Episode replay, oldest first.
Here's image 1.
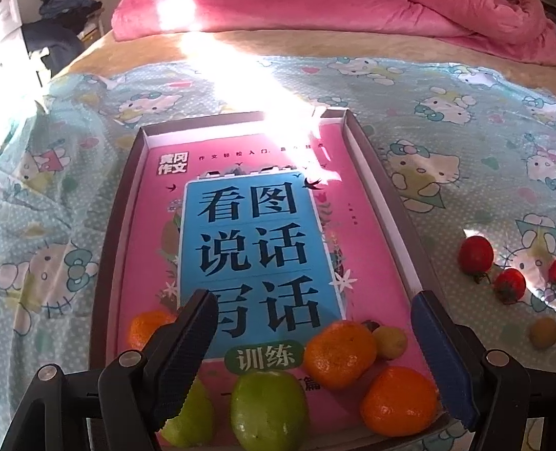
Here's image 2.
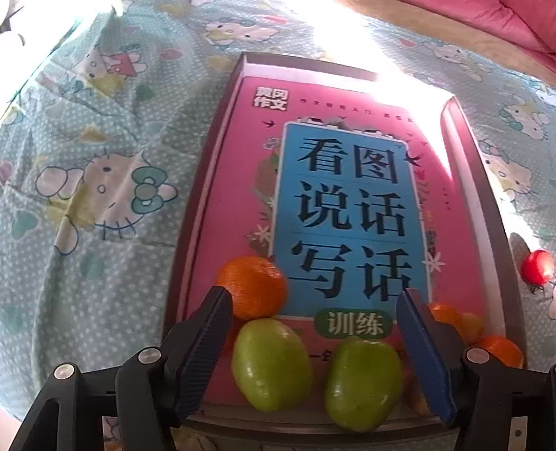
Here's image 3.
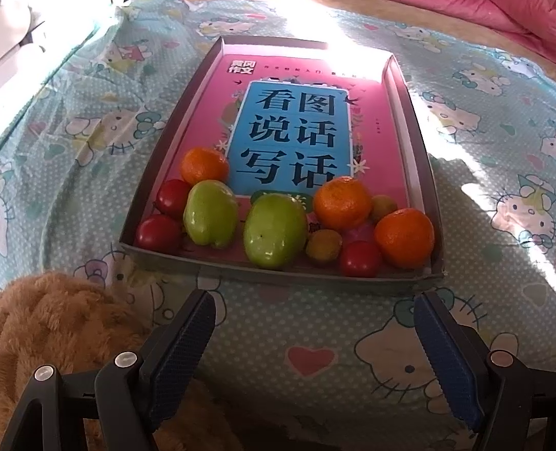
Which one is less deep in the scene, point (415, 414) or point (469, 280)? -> point (415, 414)
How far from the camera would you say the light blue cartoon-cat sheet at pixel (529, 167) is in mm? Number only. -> 293
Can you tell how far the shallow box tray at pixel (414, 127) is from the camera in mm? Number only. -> 269
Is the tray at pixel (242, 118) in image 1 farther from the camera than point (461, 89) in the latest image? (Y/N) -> N
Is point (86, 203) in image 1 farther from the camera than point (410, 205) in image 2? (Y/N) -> Y
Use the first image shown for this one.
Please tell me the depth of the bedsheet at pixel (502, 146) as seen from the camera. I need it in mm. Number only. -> 338
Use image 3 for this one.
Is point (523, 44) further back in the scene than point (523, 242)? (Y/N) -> Y
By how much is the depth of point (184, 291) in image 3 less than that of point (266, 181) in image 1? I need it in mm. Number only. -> 67
